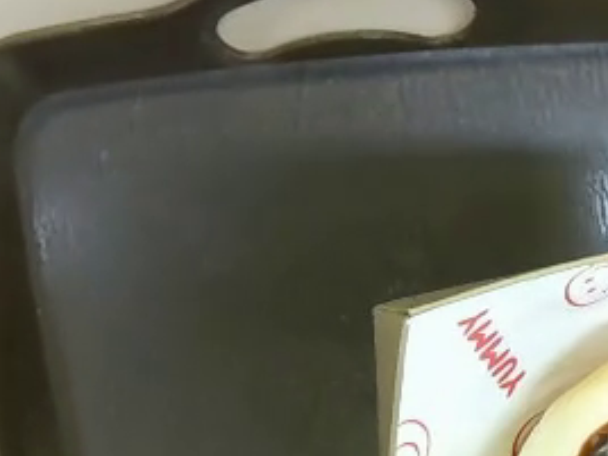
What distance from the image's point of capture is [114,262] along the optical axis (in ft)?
0.992

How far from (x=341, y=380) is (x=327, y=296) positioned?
0.032 m

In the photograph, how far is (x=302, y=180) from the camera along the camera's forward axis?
29.6cm

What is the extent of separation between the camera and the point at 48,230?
301mm

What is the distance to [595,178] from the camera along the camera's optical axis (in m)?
0.289

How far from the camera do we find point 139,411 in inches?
12.14

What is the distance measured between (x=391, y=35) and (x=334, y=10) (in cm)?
2.2

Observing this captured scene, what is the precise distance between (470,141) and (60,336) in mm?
170

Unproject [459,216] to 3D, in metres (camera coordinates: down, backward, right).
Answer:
(-0.005, -0.294, 0.056)

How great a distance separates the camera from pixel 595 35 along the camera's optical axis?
0.912 feet

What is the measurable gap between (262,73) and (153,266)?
0.264 ft

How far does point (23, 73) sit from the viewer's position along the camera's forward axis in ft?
0.941

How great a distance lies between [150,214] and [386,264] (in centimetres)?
8.8

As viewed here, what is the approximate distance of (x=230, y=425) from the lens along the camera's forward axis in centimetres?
30.8

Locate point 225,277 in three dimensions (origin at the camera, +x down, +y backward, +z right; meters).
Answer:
(0.018, -0.301, -0.029)

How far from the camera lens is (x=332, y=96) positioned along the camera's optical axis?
291mm

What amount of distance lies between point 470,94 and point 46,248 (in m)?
0.166

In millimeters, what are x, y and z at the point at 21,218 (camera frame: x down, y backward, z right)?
(-5, -301, -107)
